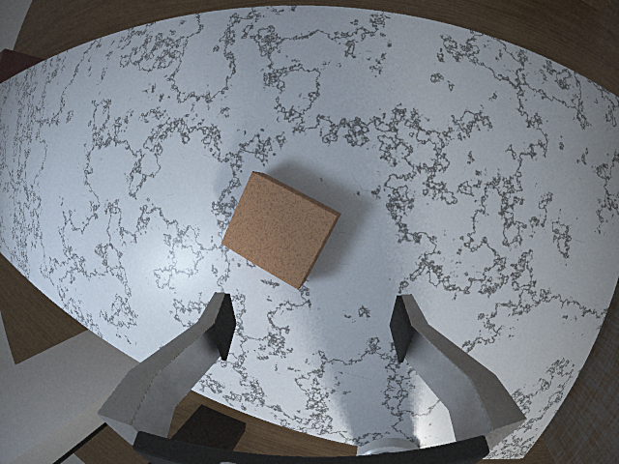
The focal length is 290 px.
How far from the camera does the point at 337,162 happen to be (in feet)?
0.907

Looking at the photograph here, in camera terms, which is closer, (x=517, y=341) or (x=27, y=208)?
(x=517, y=341)

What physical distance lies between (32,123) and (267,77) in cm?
59.2

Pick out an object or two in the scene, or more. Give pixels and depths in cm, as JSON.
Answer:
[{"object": "box", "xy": [280, 228], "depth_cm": 26.7}]

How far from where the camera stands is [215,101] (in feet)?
0.974

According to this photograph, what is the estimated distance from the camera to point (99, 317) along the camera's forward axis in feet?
1.295

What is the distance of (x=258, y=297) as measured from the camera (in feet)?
1.031

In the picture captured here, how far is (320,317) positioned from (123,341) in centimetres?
34.2

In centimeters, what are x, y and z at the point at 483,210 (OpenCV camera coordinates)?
(17.1, -2.1, 25.0)

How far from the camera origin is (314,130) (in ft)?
0.909

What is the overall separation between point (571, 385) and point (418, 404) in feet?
0.753

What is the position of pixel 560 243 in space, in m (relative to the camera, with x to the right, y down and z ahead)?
(0.272, 0.012, 0.231)

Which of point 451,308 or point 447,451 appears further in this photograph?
point 451,308

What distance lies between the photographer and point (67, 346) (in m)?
1.176

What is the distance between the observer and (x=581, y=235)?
222mm

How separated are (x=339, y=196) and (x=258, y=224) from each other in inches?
3.27

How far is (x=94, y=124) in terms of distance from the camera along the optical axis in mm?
347
